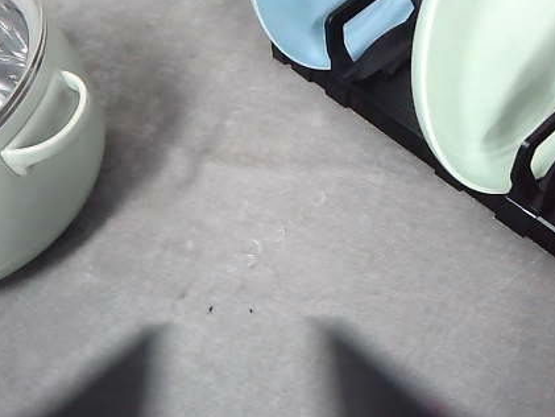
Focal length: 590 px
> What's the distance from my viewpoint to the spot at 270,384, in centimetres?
approx. 39 centimetres
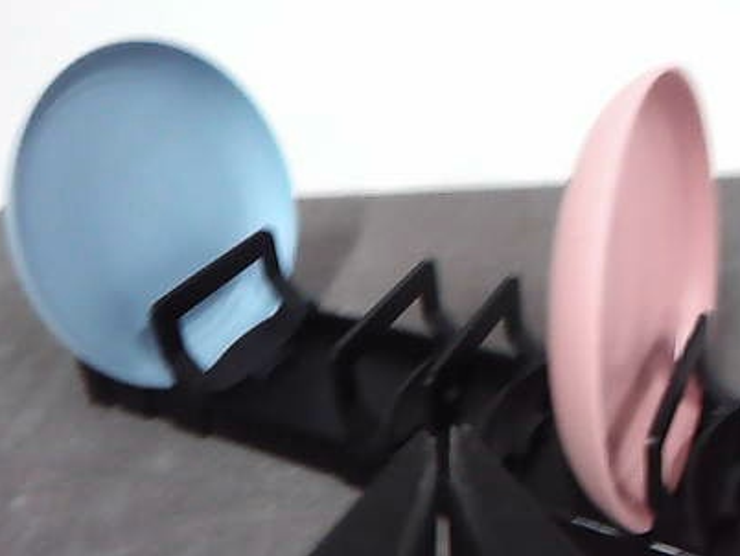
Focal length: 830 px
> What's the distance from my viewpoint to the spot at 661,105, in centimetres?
approx. 37 centimetres
